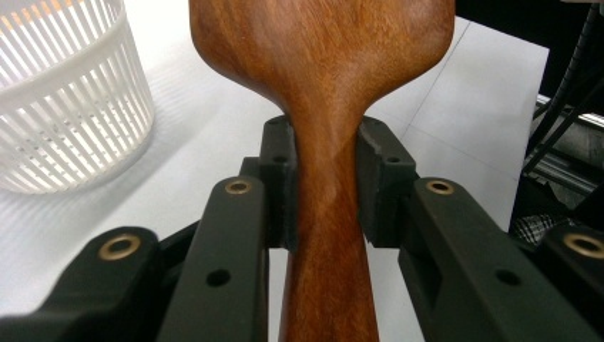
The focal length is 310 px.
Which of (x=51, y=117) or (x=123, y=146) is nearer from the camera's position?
(x=51, y=117)

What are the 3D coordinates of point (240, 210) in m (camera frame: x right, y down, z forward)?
(-0.013, 0.008, 0.067)

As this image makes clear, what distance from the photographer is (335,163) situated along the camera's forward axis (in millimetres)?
87

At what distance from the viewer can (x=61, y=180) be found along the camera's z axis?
0.671ft

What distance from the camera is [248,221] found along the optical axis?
0.208ft

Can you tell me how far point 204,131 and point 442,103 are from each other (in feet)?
0.797

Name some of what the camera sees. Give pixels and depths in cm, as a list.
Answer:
- handle (328,214): 8.4 cm

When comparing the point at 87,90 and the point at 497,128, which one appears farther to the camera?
the point at 497,128

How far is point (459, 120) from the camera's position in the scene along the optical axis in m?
0.314

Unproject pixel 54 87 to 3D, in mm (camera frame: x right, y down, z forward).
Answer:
(-130, -44, 161)

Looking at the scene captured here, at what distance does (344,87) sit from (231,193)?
42mm

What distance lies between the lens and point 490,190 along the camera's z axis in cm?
26.7

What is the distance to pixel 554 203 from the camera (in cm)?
32.7

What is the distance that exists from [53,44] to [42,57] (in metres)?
0.017

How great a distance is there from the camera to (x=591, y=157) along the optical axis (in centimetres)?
126.0

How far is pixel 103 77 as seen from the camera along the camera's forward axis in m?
0.186

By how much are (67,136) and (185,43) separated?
19.3 cm
